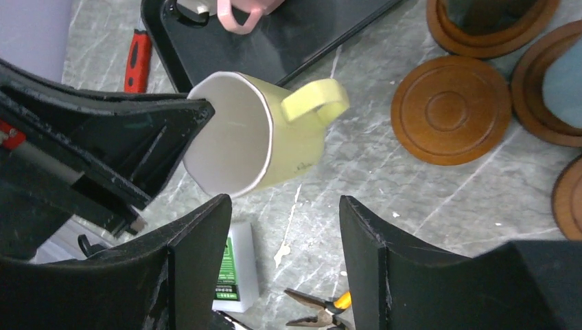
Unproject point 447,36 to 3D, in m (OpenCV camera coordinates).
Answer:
(0.149, -0.125, 0.293)

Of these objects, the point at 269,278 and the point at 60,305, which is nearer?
the point at 60,305

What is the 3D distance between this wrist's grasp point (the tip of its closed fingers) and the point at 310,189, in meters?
0.220

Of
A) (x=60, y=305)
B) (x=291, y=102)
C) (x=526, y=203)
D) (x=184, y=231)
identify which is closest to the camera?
(x=60, y=305)

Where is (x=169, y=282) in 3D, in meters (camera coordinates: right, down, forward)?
(-0.034, 0.031, 0.078)

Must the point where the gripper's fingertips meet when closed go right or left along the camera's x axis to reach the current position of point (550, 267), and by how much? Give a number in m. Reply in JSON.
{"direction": "right", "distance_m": 0.034}

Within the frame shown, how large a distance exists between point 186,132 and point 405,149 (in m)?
0.228

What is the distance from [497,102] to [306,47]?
21.2 centimetres

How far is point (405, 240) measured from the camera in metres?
0.085

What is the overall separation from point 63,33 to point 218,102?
52.1 cm

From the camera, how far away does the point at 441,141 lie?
302 mm

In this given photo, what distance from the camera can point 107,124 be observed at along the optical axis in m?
0.161

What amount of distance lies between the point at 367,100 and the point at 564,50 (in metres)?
0.176

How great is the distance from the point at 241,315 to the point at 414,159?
12.33 inches

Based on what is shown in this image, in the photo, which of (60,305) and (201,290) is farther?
(201,290)

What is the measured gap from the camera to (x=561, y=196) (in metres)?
0.265

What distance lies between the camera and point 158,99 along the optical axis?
198 mm

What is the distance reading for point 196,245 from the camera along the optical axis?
0.099m

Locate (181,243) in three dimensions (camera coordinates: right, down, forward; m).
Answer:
(-0.034, 0.023, 0.087)

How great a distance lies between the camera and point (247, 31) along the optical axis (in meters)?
0.319

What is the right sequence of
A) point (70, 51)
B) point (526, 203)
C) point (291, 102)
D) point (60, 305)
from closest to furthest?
point (60, 305)
point (291, 102)
point (526, 203)
point (70, 51)

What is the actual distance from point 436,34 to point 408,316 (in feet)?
1.016

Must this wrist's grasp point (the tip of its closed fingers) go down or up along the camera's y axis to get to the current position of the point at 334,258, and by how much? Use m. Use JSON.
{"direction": "down", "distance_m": 0.096}

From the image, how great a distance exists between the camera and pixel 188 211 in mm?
445

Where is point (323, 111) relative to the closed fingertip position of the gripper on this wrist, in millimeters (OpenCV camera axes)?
(25, -55, 62)

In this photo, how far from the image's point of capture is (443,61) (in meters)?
0.296

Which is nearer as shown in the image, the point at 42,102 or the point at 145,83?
the point at 42,102
